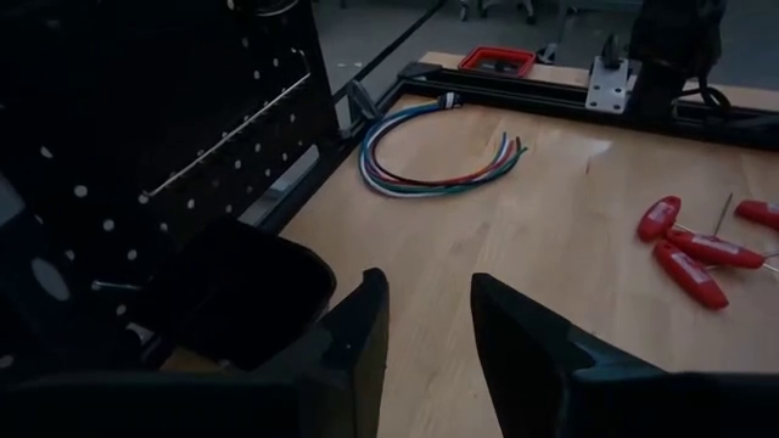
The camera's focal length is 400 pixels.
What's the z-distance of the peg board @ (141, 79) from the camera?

That's 28.8 centimetres.

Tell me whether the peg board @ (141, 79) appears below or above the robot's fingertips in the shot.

In the shot, the peg board @ (141, 79) is above the robot's fingertips.

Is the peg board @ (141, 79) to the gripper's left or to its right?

Going by the photo, left.

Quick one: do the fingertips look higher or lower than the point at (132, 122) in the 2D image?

In the 2D image, the fingertips appear lower than the point at (132, 122).

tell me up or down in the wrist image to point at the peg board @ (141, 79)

Up, toward the peg board @ (141, 79).

